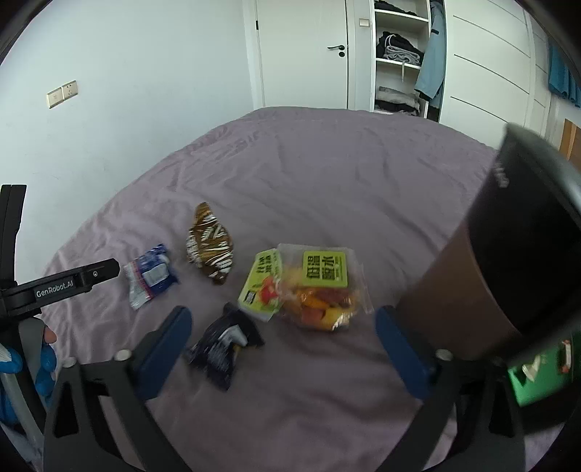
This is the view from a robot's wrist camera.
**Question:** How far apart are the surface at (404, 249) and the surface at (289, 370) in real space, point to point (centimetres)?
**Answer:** 20.9

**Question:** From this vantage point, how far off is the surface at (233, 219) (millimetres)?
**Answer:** 329

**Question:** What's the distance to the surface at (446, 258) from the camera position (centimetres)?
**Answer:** 14.0

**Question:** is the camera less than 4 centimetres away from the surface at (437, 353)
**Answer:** No

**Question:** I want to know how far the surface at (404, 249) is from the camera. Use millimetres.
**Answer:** 268

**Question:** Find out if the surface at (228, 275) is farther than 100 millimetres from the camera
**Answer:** Yes

